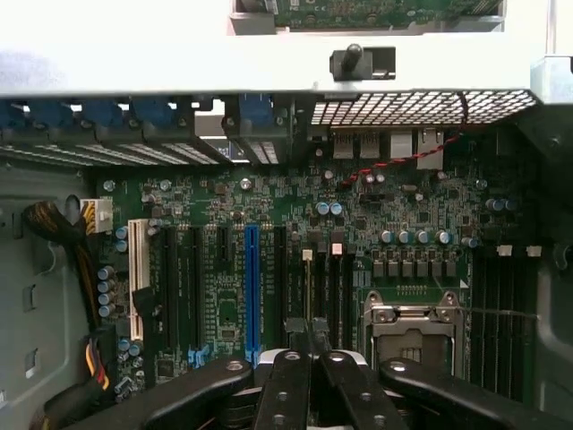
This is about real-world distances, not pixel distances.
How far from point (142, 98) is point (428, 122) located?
6.51 inches

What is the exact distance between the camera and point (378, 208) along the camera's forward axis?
0.259 m

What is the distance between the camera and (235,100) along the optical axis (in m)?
0.146

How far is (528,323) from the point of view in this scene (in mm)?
262

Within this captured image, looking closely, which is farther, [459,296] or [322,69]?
[459,296]

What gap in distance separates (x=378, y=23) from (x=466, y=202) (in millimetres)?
143

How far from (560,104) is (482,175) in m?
0.147

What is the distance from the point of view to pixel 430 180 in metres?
0.259

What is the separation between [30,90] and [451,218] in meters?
0.256

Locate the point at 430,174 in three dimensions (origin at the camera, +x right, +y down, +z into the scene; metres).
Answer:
(0.106, -0.033, 0.258)

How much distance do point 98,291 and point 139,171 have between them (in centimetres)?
9.5

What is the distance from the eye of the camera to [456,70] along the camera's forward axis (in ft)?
0.347

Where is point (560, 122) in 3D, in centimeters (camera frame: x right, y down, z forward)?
(14.1, -5.0, 17.9)

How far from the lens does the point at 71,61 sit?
10.7 cm

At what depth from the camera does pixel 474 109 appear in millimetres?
190

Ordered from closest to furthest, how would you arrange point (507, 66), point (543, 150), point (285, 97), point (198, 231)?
1. point (507, 66)
2. point (285, 97)
3. point (543, 150)
4. point (198, 231)

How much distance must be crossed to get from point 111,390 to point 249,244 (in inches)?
5.88

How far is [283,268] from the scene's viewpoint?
10.19 inches

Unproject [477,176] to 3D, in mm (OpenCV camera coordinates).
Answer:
(142, -31, 259)

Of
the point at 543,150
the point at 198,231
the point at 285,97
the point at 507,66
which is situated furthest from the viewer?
the point at 198,231

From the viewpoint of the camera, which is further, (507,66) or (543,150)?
(543,150)

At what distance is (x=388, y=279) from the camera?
26.2 centimetres

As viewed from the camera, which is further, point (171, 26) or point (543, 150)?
point (171, 26)
